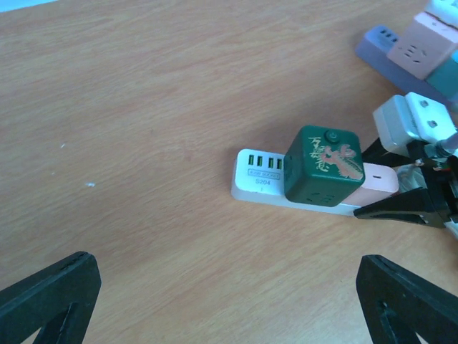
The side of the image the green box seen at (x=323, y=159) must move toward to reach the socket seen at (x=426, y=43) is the right.
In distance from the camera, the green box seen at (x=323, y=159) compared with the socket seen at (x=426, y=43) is closer.
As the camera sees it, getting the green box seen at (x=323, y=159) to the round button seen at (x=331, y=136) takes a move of 0.010m right, 0.021m up and 0.009m forward.
